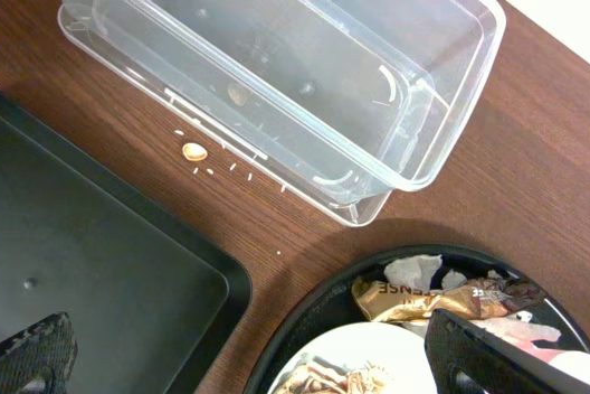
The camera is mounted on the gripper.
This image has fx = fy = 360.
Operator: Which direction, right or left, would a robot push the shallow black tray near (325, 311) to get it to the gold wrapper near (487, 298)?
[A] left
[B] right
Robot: B
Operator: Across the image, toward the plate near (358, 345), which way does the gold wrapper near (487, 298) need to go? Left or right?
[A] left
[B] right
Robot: A
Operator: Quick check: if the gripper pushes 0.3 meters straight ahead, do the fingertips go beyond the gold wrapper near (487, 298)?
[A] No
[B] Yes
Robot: B
